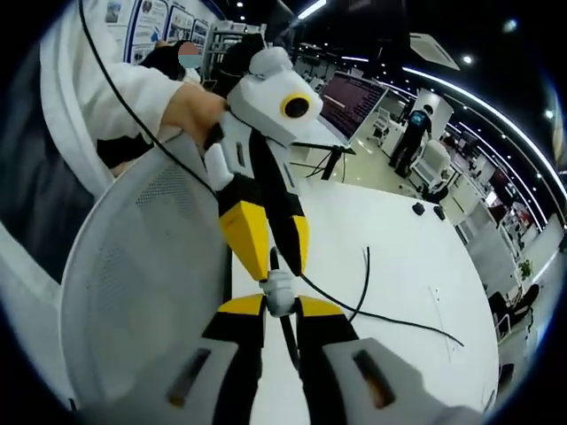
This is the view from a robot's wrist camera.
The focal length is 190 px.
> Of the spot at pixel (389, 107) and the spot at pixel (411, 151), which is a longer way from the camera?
The spot at pixel (389, 107)
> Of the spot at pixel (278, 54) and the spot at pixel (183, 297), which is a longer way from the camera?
The spot at pixel (183, 297)
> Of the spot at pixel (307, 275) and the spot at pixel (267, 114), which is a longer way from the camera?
The spot at pixel (307, 275)
